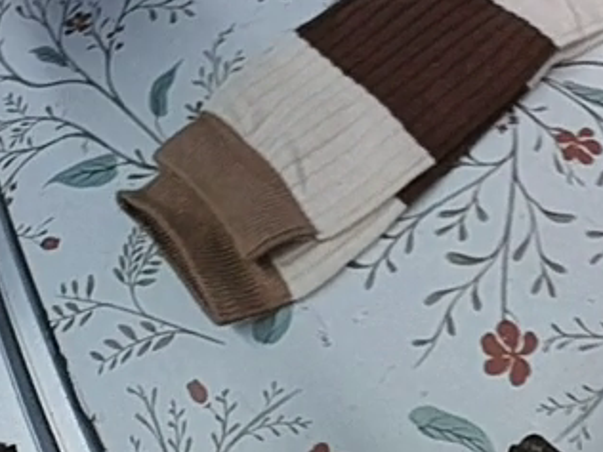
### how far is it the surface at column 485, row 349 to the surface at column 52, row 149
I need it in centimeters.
approx 18.8 centimeters

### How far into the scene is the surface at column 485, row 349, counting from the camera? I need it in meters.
Looks like 0.182 meters.

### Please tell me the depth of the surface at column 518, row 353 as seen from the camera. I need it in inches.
Roughly 7.1 inches.

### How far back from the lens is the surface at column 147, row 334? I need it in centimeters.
That's 21.1 centimeters.

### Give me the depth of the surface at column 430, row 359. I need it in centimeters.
Its depth is about 18.6 centimeters.

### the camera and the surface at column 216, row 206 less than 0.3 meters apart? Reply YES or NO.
YES

